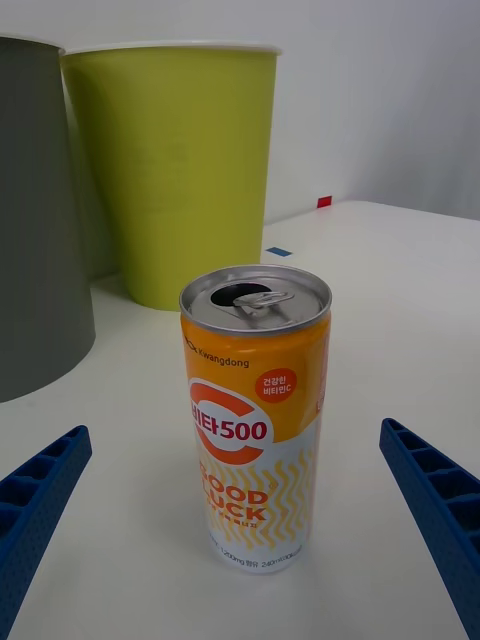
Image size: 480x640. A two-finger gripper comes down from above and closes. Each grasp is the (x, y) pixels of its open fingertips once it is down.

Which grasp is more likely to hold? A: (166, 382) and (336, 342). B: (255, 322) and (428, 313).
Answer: A

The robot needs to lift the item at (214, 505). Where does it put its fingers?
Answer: [[160, 365], [356, 361]]

